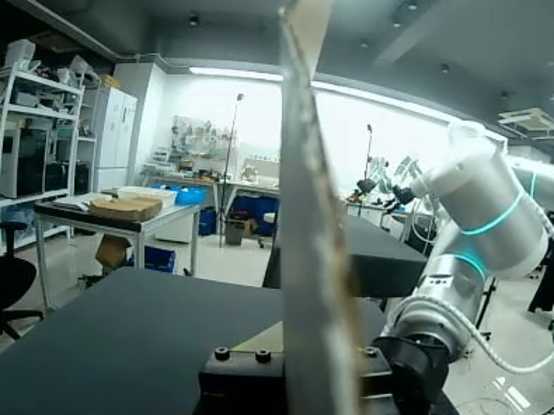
Which is the far one, the point at (345, 0) or the point at (460, 103)?
The point at (460, 103)
What's the distance to the point at (432, 90) from the camera position, in metres?
~4.33 m
So how far away from us is the point at (424, 192) in this picture, in metres?
~1.36 m
Would you say the point at (212, 84) sits under 10 m away from the camera? (yes/no)
Yes
